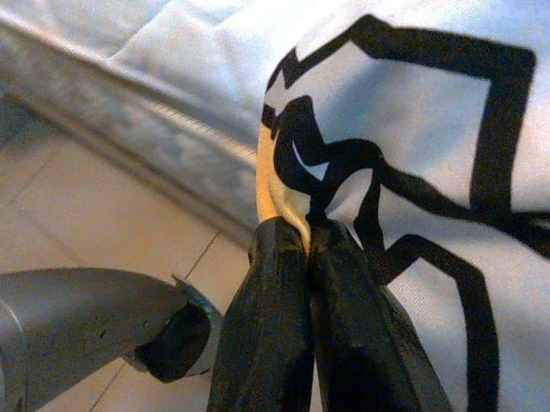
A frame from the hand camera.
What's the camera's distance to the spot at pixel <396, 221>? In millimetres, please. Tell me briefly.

Depth: 93 mm.

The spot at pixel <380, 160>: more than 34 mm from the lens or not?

Yes.

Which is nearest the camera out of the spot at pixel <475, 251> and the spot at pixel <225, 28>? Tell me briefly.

The spot at pixel <475, 251> is closest.

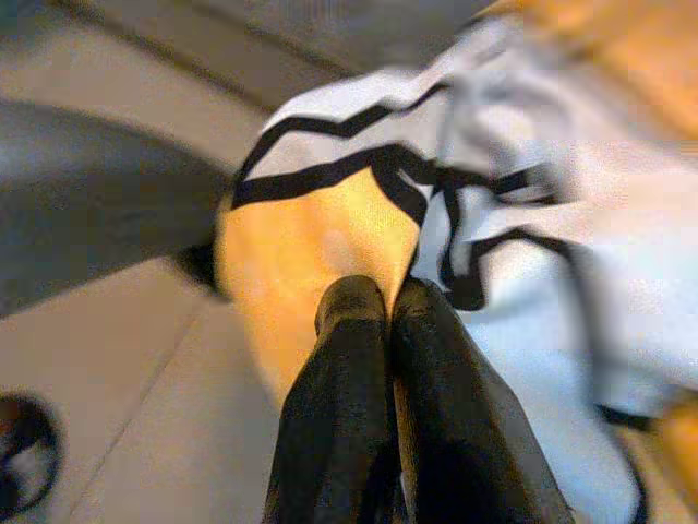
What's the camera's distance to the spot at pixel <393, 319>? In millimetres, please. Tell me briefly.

Depth: 81 mm.

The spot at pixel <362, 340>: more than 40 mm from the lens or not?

Yes.

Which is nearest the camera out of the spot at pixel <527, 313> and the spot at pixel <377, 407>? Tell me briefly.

The spot at pixel <377, 407> is closest.

